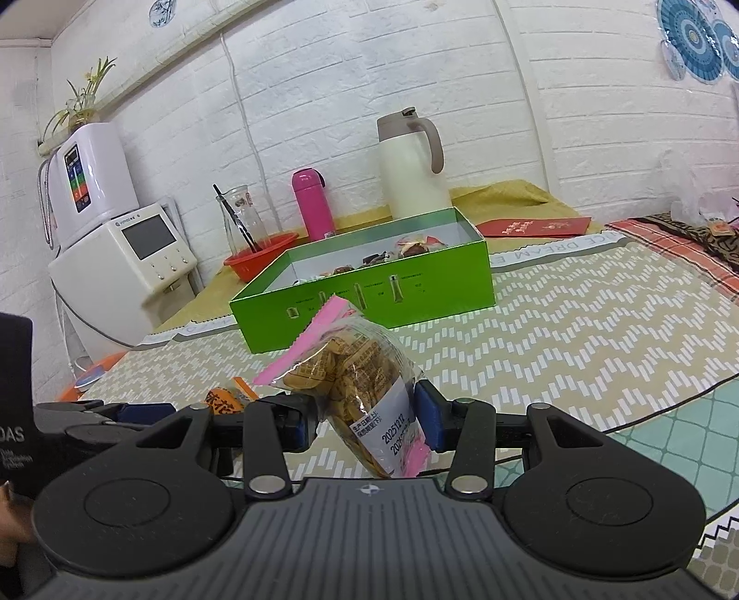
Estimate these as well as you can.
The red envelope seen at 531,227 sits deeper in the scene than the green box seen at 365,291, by 193 mm.
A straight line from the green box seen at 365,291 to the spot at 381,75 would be 605 mm long.
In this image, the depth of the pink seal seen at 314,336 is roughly 129 mm.
